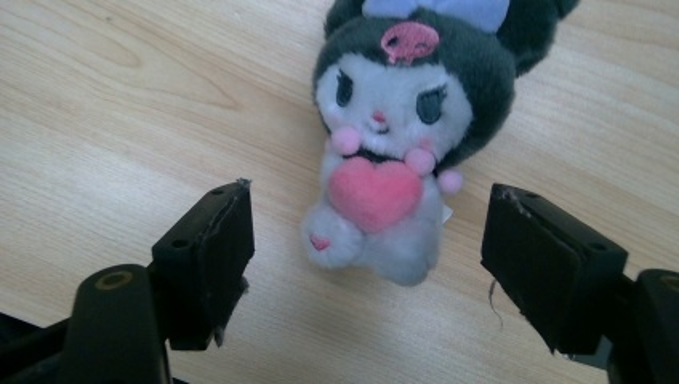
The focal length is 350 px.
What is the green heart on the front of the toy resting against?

The heart is pink, not green; it rests against the toy's body.

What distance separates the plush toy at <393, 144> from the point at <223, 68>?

about 3.6 in

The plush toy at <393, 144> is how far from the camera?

about 4.6 in

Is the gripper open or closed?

Open

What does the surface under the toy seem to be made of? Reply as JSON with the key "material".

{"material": "wood or wood-look laminate"}

